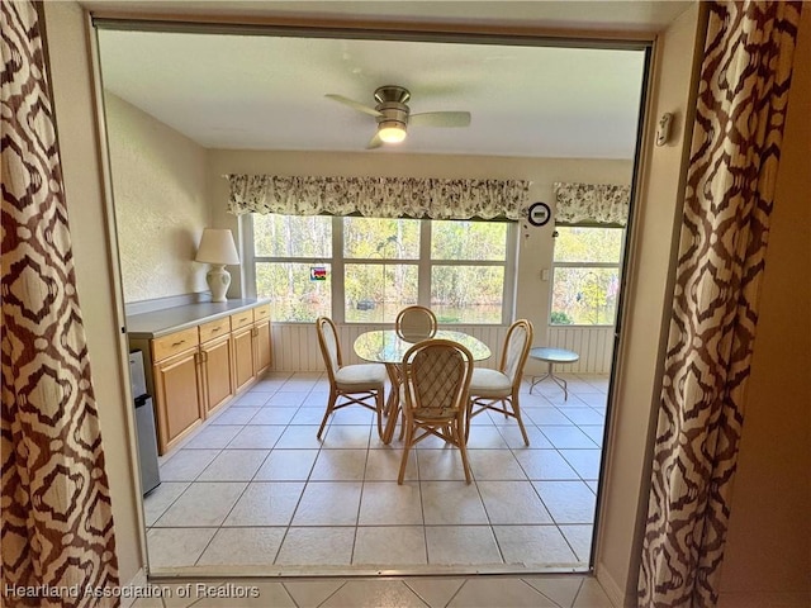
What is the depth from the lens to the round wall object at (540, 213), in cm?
369.9
